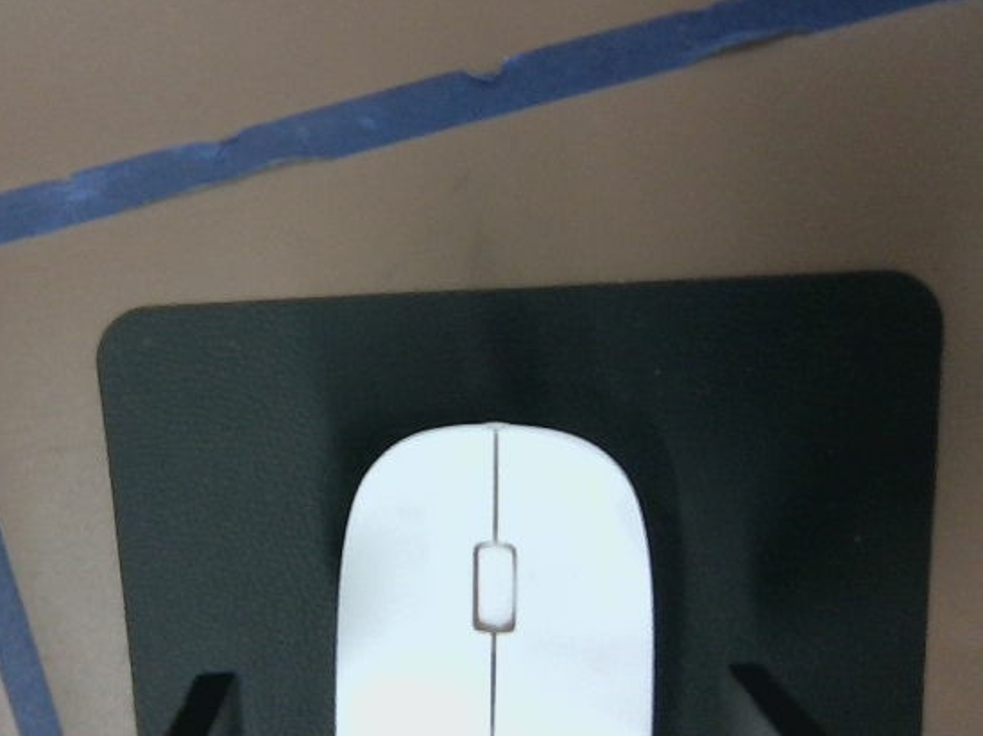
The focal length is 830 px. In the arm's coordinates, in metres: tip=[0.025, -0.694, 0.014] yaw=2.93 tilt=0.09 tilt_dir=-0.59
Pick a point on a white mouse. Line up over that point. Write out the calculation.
White mouse: at (495, 692)
Going straight down, the gripper lands at: (474, 691)
Offset right in the image ≈ 0.003 m
Offset up in the image ≈ 0.004 m
Image right, in the arm's axes = (cos(yaw), sin(yaw)) = (cos(2.93), sin(2.93)) = (-0.978, 0.210)
Image up, in the arm's axes = (-sin(yaw), cos(yaw)) = (-0.210, -0.978)
Move = offset right * image right + offset up * image up = 0.003 * (-0.978, 0.210) + 0.004 * (-0.210, -0.978) = (-0.004, -0.003) m
New position = tip + move = (0.025, -0.694) + (-0.004, -0.003) = (0.021, -0.697) m
Distance to move = sqrt((-0.004)^2 + (-0.003)^2) = 0.005 m
Lined up already (within 0.02 m)? 0.005 < 0.02, so yes
